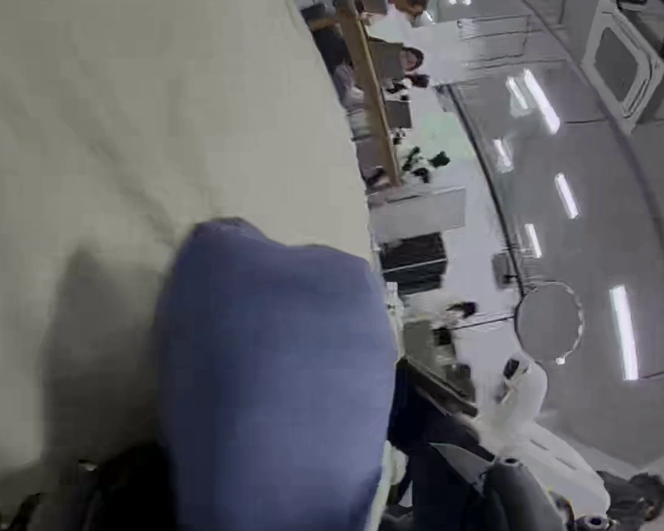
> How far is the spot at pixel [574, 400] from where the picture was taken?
185.7 inches from the camera.
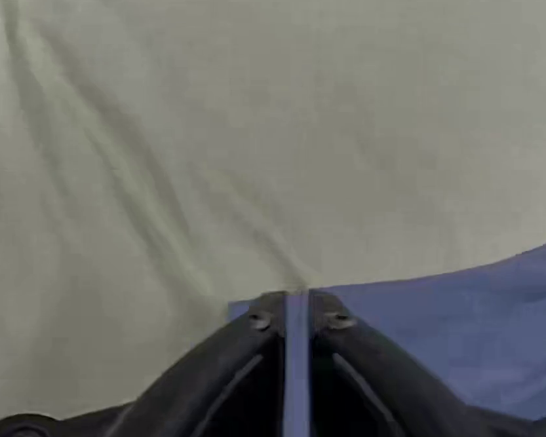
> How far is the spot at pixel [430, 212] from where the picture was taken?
8.9 inches from the camera.
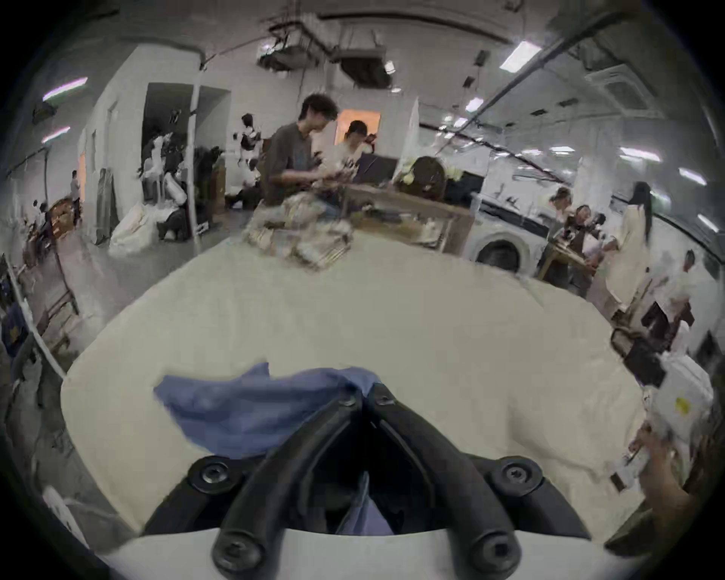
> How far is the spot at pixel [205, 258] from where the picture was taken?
21.7 inches from the camera.
